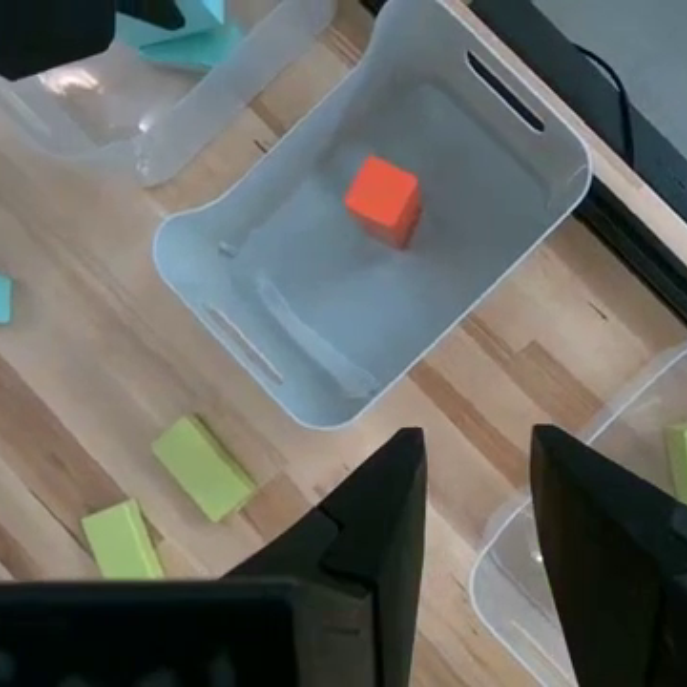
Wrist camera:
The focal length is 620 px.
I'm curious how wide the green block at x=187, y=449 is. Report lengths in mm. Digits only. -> 33
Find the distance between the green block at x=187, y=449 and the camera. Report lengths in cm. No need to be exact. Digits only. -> 38
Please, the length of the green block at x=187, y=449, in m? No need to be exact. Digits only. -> 0.06
